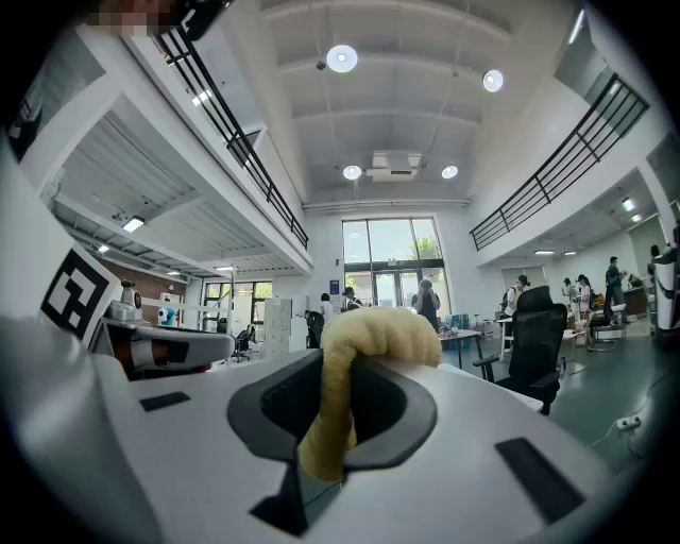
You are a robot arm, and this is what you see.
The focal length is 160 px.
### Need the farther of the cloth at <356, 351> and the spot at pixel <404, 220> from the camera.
That would be the spot at pixel <404, 220>.

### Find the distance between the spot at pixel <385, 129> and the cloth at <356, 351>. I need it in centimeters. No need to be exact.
Estimated: 542 cm.

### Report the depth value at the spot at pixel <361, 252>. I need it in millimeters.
Close to 5488 mm.

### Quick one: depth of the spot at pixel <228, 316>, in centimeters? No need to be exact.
The camera is 172 cm from the spot at pixel <228, 316>.

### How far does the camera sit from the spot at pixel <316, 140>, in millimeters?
It's about 3860 mm away.

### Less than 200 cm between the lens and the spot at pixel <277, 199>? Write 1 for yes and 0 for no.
0

